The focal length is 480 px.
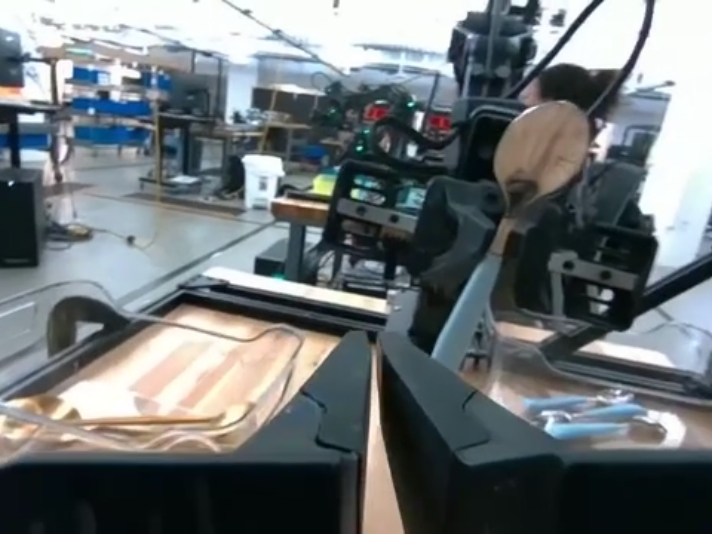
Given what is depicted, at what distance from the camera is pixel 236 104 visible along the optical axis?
521.8cm

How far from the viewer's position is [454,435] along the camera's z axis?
0.062 metres

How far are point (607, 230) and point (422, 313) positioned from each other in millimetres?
393

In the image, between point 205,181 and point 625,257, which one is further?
point 205,181

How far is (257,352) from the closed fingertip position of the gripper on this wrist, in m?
0.504

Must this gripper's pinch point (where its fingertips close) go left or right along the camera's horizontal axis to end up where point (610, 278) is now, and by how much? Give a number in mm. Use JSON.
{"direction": "right", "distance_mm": 137}

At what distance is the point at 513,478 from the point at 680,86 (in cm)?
547.4

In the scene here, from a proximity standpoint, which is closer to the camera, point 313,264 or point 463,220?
point 463,220

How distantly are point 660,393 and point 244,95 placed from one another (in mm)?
5282

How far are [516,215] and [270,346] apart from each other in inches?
17.29

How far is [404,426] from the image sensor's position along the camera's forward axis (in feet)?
0.262

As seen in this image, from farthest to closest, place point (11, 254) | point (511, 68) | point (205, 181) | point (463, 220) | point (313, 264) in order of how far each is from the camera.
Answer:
point (205, 181) > point (11, 254) > point (313, 264) > point (511, 68) > point (463, 220)

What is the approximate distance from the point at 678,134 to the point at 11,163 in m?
5.721

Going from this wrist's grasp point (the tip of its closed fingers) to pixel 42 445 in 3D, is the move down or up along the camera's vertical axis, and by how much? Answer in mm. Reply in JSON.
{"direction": "down", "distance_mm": 121}

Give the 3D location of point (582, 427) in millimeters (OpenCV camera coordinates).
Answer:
(234, 167, 508)

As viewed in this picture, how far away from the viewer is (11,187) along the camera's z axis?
2906 millimetres

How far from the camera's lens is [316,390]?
7.4 centimetres

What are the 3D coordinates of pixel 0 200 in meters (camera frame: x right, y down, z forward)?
(-2.258, -0.420, 2.909)

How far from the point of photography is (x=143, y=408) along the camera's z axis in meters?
0.446

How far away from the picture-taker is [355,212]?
0.983ft

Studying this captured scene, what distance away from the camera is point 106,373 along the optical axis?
49.3 cm

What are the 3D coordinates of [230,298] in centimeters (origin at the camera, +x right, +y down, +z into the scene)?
(-18.7, 4.7, 70.3)

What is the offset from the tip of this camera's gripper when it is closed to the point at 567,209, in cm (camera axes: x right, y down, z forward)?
(11.3, -5.2, 16.4)

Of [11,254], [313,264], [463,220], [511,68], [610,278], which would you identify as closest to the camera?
[463,220]

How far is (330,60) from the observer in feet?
16.479

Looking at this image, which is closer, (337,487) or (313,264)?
(337,487)

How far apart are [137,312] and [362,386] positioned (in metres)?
0.598
